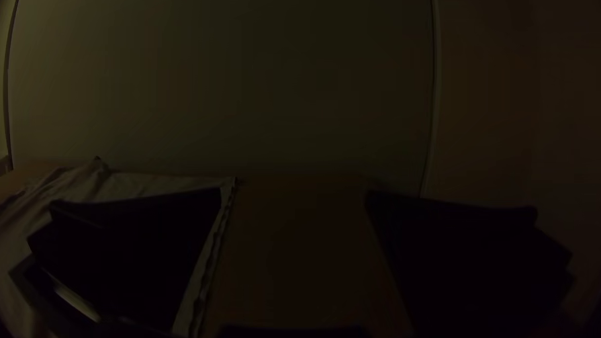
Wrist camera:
Identify whichever of the spot at (306, 232) and the spot at (309, 78) lies farther from the camera. Answer in a sentence. -> Comparing how far the spot at (306, 232) and the spot at (309, 78) are from the camera, the farther is the spot at (309, 78).
Guess how far the spot at (321, 244) is from the lens. In cm, please. Answer in a sentence. -> Seen from the camera, the spot at (321, 244) lies at a depth of 32.1 cm.
Need depth of the spot at (291, 322) from the camera. In cm, please. Answer in a sentence. -> Relative to the camera, the spot at (291, 322) sits at a depth of 19.4 cm.
Does the spot at (123, 23) fall at a range of less than 20 cm from the camera? Return a boolean. -> false
From this vantage point, how far off is the spot at (141, 11) (cm)? Answer in a sentence. -> The z-distance from the camera to the spot at (141, 11) is 39.3 cm.
What's the camera depth reading for the spot at (241, 37) (cm)? Answer in a sentence. -> The spot at (241, 37) has a depth from the camera of 47.3 cm.
What's the spatial distance between the spot at (309, 78) and the spot at (321, 244) (cm)? Answer in a sentence. -> Taking depth into account, the spot at (309, 78) and the spot at (321, 244) are 39.3 cm apart.
Now find how far the spot at (141, 11) is from the spot at (291, 322). In cm, please. Answer in a sentence. -> Taking depth into account, the spot at (291, 322) and the spot at (141, 11) are 72.2 cm apart.
